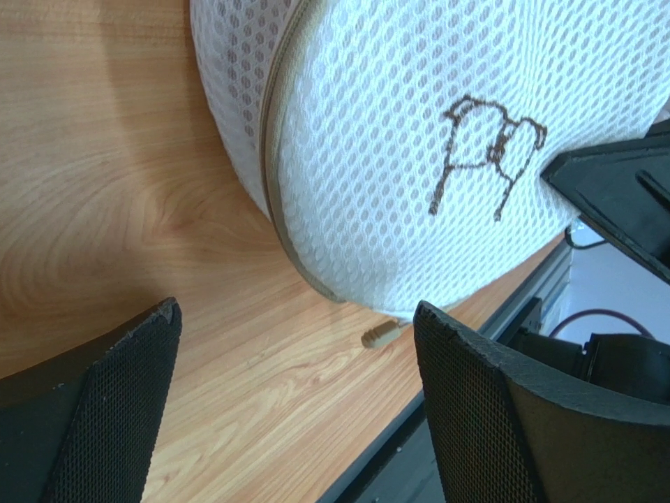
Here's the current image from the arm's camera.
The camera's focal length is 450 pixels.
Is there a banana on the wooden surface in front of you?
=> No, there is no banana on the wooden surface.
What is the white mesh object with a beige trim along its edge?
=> A mesh fabric bag or pouch
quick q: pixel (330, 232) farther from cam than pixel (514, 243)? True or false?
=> False.
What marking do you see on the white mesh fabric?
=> There is a dark brown, hand-drawn-looking line marking with looped shapes on it.
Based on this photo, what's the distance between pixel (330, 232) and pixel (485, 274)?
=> 82 millimeters.
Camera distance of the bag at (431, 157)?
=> 144 millimeters.
